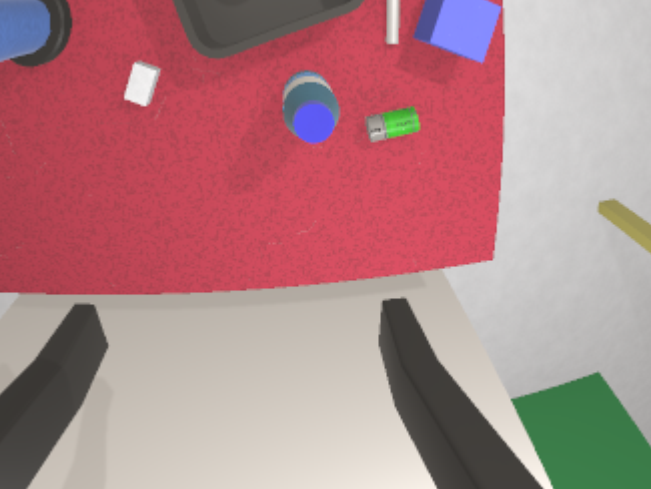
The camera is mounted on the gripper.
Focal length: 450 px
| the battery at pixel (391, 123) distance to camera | 41.8 cm |
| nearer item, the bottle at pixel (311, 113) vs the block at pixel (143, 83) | The bottle |
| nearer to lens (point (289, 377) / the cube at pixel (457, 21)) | The cube at pixel (457, 21) |
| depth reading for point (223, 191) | 46.5 cm |
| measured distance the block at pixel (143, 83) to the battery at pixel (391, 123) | 24.6 cm |
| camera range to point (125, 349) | 66.2 cm |
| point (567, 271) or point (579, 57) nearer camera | Point (579, 57) |
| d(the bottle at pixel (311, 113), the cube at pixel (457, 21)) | 16.4 cm |
